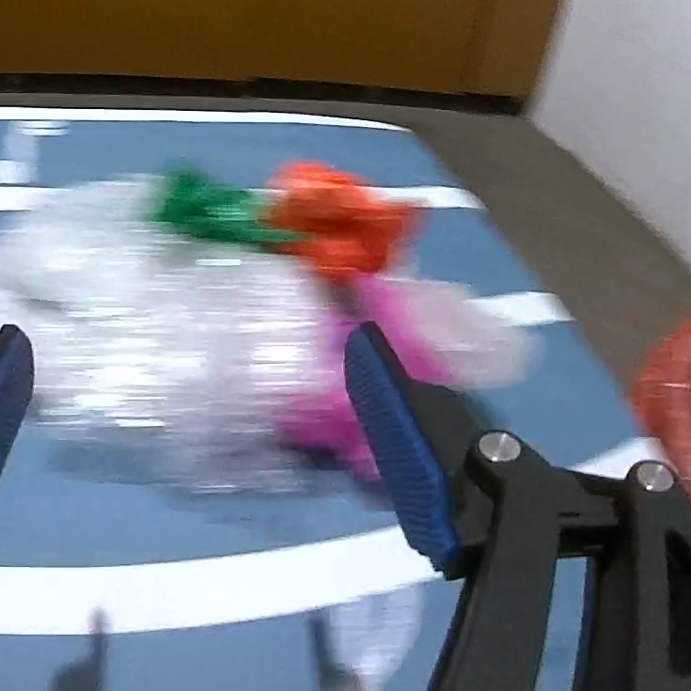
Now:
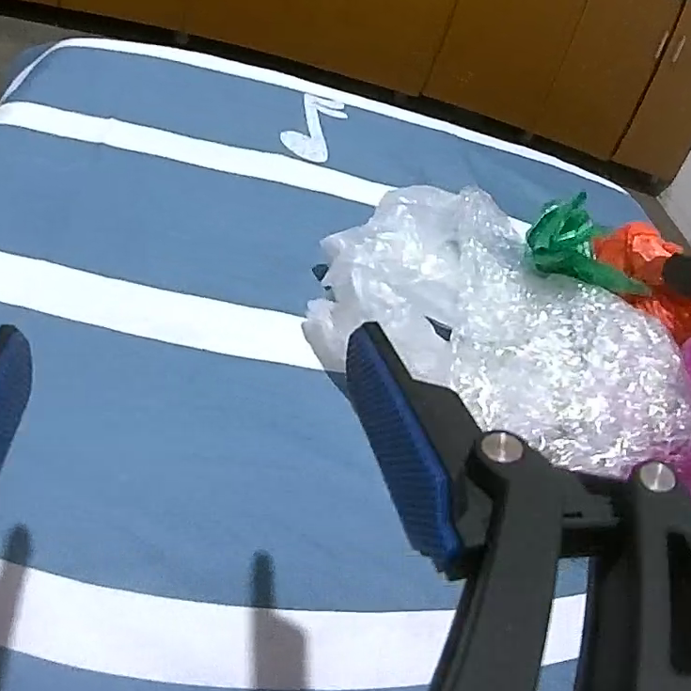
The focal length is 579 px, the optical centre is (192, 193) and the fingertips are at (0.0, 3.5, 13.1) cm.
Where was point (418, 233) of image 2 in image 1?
[55, 230]
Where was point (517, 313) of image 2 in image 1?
[142, 286]
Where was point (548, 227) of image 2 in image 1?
[163, 194]
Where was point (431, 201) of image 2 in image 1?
[91, 197]
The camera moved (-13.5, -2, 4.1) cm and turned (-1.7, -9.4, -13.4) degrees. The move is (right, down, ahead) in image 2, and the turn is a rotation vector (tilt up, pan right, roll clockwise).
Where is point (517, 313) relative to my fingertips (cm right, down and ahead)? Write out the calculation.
Match in image 1: (142, 286)
Lens distortion: too large to triangulate
Depth: about 22.6 cm
Right of the camera: about 14.5 cm
Down from the camera: about 5.4 cm
Offset = (right, down, depth) - fingertips = (14.5, 5.4, 22.6) - (0.0, 3.5, 13.1) = (14.5, 1.9, 9.5) cm
Between the fingers? no
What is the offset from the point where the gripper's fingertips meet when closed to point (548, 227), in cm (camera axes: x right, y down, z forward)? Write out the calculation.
Match in image 1: (163, 194)
Lens distortion: too large to triangulate
Depth: about 23.8 cm
Right of the camera: about 16.9 cm
Down from the camera: about 1.6 cm
Offset = (right, down, depth) - fingertips = (16.9, 1.6, 23.8) - (0.0, 3.5, 13.1) = (16.9, -1.9, 10.7) cm
Between the fingers? no
